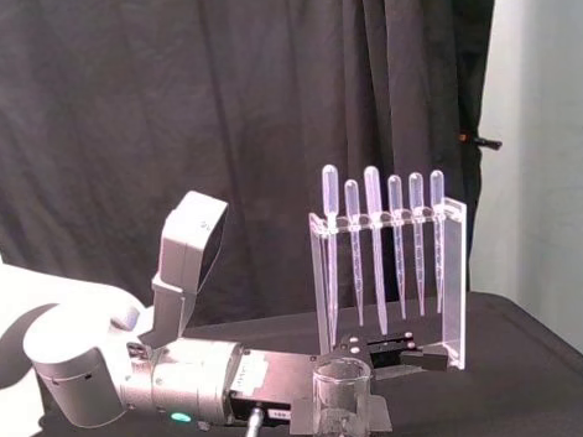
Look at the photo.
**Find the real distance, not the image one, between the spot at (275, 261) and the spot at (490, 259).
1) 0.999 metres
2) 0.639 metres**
2

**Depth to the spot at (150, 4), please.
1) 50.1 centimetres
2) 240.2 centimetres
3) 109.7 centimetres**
3

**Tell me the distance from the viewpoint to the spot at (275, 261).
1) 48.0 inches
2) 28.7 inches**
1

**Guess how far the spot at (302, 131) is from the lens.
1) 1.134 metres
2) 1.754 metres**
1

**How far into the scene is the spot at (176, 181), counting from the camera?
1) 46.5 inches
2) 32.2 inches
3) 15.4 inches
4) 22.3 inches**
1

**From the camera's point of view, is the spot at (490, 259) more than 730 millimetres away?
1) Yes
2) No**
1

